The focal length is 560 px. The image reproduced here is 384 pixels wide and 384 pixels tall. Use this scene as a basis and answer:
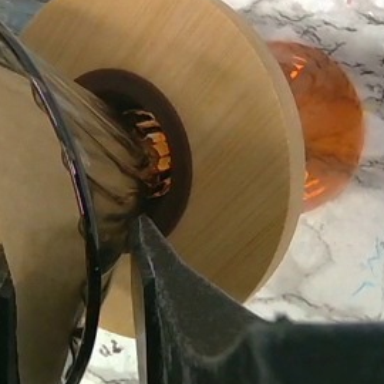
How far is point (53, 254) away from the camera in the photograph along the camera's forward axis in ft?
0.342

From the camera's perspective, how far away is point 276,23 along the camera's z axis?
0.955 ft

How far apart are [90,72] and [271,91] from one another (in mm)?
62

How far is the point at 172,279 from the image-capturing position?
0.099m

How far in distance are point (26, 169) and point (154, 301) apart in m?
0.033

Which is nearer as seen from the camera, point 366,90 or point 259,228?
point 259,228

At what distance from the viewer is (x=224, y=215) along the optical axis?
0.165 metres

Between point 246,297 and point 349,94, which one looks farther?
point 349,94

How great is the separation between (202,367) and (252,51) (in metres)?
0.117

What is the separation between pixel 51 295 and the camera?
0.354 ft

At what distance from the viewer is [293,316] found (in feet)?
1.041

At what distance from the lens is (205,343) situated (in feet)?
0.226

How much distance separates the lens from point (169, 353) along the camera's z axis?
0.074 metres

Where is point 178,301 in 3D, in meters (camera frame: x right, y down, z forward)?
(-0.002, 0.017, 0.089)

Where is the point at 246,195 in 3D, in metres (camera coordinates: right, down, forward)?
(0.015, 0.001, 0.160)

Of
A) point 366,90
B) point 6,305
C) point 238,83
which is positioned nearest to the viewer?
point 6,305

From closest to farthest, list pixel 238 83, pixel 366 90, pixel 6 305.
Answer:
1. pixel 6 305
2. pixel 238 83
3. pixel 366 90

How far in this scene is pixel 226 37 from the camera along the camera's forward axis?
15.4cm

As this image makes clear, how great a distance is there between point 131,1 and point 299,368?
15.0 cm

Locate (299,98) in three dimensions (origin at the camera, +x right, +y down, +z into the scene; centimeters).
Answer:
(5.2, -4.6, 28.4)

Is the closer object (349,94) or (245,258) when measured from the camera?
(245,258)

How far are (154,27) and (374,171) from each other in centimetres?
15.8

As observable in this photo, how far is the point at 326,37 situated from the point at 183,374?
0.820 feet
